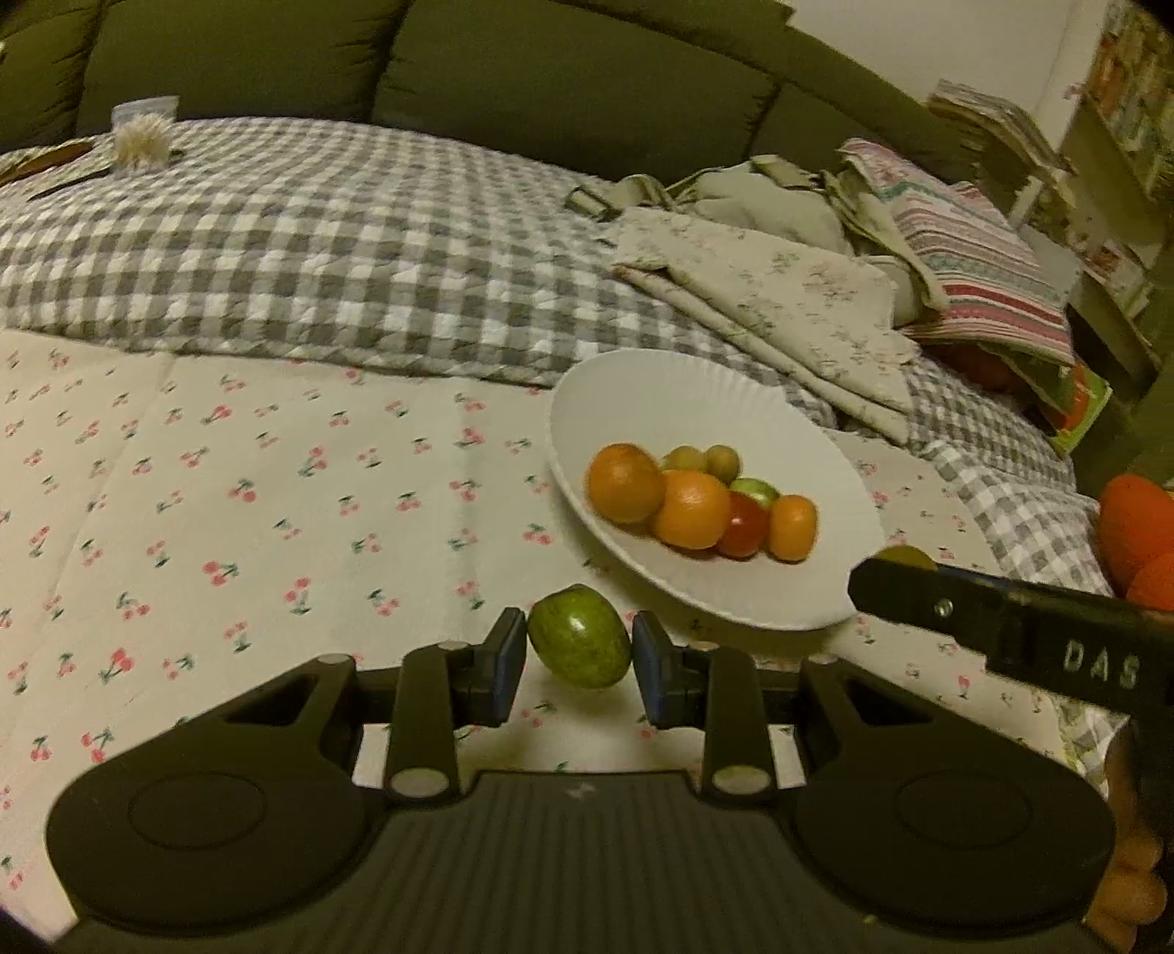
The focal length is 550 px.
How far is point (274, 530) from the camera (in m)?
0.227
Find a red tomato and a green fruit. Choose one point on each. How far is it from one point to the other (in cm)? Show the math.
Red tomato: pixel (748, 528), depth ≈ 28.0 cm
Green fruit: pixel (577, 630), depth ≈ 14.8 cm
Difference in the image plane ≈ 9.2 cm
Depth difference = 28.0 - 14.8 = 13.2 cm
Distance = √(difference in the image plane² + depth difference²) = √(9.2² + 13.2²) = 16.1 cm
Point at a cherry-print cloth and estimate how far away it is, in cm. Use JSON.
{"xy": [205, 525], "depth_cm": 21.4}
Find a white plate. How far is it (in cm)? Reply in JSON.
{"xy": [658, 402], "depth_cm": 34.9}
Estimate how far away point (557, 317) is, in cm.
35.4
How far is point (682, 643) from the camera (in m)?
0.255
